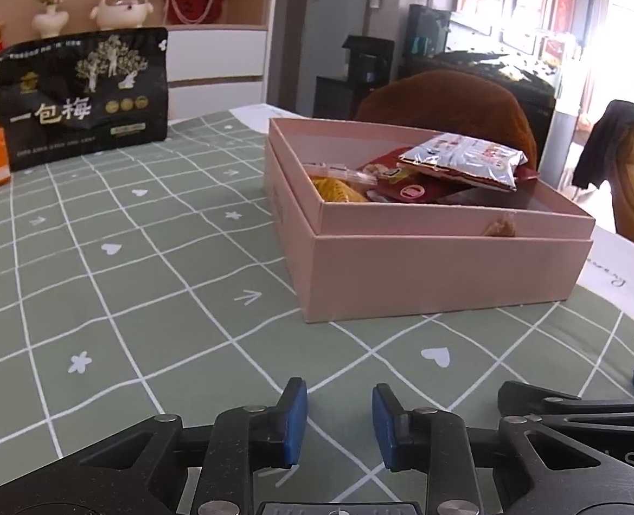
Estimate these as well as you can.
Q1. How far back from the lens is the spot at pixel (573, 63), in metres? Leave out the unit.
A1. 1.586

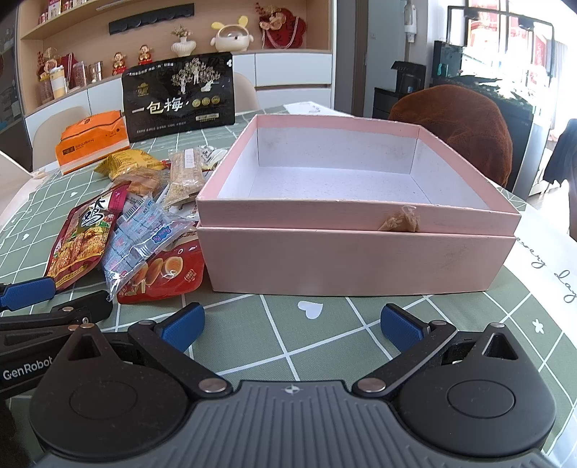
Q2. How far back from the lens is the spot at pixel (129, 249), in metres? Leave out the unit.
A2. 0.169

